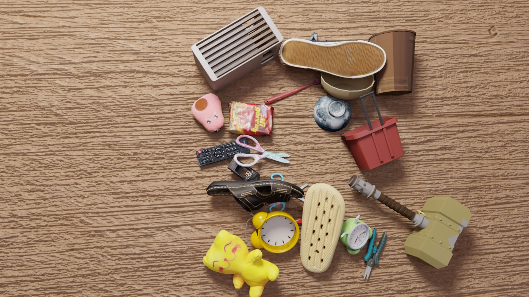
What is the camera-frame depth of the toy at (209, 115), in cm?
108.1
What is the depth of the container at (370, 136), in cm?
107.5
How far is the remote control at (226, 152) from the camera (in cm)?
108.8
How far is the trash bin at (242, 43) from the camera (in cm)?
107.6
